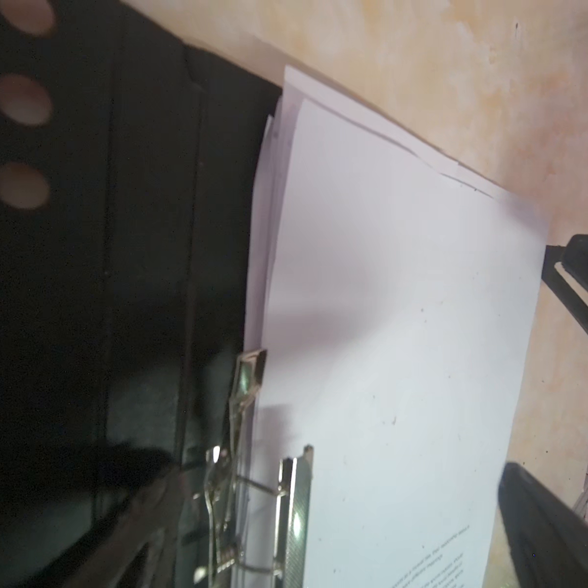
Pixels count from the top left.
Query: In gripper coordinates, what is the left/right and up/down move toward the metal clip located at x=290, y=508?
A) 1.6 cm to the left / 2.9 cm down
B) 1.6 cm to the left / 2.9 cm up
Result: A) 1.6 cm to the left / 2.9 cm down
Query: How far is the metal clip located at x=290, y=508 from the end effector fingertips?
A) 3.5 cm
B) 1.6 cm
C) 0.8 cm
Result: A) 3.5 cm
